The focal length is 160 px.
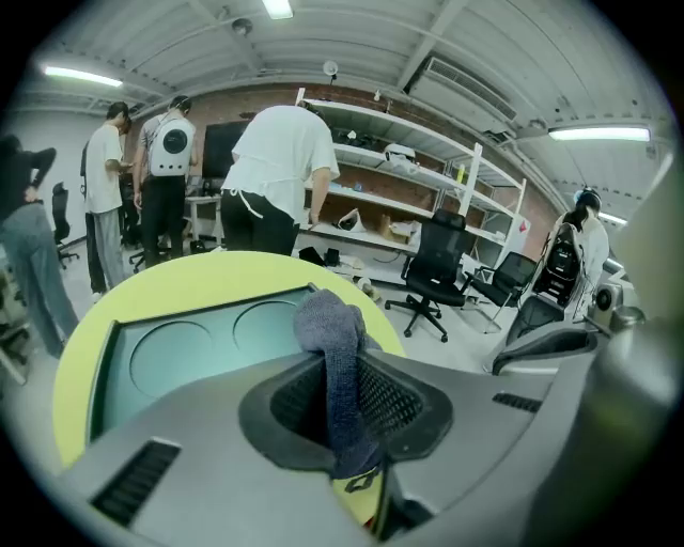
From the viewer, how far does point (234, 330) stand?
135 mm

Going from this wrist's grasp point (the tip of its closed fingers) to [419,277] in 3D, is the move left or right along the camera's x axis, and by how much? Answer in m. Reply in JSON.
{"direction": "right", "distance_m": 0.735}

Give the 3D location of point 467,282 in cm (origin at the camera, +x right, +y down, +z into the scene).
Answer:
(116.6, 12.3, 129.8)

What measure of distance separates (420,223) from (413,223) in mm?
117

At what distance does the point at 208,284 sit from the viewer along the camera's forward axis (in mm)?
306

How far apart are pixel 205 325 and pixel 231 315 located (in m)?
0.028

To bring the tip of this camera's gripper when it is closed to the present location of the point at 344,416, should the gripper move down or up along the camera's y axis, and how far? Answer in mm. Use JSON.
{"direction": "down", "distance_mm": 38}

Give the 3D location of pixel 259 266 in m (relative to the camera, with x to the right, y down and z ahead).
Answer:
(-0.230, -0.008, 0.418)

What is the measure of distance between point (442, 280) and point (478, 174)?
1.971 m

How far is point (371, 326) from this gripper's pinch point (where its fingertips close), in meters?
0.196

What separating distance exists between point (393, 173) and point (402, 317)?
1.947 metres

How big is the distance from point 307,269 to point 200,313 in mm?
320

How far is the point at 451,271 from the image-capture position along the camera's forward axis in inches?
61.02

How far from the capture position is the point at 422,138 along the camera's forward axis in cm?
151.3

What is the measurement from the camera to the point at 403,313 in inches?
66.38

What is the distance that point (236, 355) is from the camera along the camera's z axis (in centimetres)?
11.4

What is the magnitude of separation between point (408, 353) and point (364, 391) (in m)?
1.393

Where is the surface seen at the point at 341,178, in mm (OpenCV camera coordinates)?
(-18, -1307, 2164)

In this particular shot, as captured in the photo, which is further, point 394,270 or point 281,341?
point 394,270

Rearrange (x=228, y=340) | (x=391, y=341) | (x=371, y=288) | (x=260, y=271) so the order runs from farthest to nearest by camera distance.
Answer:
(x=371, y=288)
(x=260, y=271)
(x=391, y=341)
(x=228, y=340)

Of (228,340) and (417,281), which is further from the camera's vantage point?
(417,281)

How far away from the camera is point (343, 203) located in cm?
229.2

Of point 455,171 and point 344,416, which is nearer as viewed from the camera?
point 344,416

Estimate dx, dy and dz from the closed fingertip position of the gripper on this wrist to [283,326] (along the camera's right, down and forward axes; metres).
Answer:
(-0.068, 0.005, 0.046)

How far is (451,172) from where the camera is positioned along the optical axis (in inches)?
79.39

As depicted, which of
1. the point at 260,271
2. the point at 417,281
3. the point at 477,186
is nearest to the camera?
the point at 260,271

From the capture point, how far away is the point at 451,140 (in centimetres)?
132.1
